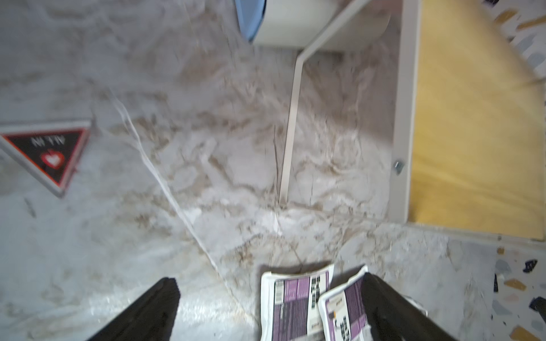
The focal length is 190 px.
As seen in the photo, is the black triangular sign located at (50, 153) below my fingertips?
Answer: no
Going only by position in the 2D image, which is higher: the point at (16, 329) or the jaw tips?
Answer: the jaw tips
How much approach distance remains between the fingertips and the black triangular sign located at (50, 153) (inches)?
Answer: 4.1 inches
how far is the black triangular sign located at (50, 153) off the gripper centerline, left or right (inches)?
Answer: left by 7.9 inches
